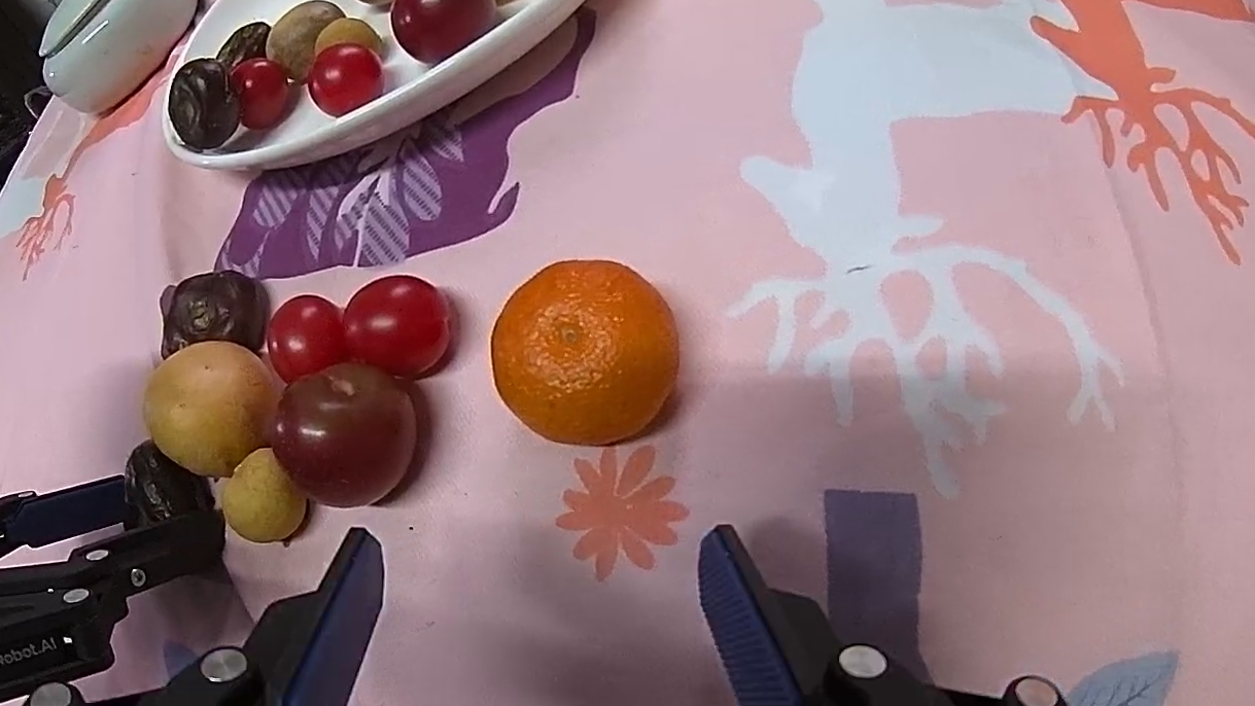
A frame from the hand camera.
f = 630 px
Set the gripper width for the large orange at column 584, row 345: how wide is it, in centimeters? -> approx. 4.4 centimeters
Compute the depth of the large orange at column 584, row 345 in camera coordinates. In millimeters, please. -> approx. 140 millimeters
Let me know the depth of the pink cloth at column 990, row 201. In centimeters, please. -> approx. 14.2 centimeters
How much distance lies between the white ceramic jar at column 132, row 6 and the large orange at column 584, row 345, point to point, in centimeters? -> approx. 42.6 centimeters
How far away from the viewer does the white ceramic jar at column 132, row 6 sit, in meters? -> approx. 0.314 meters
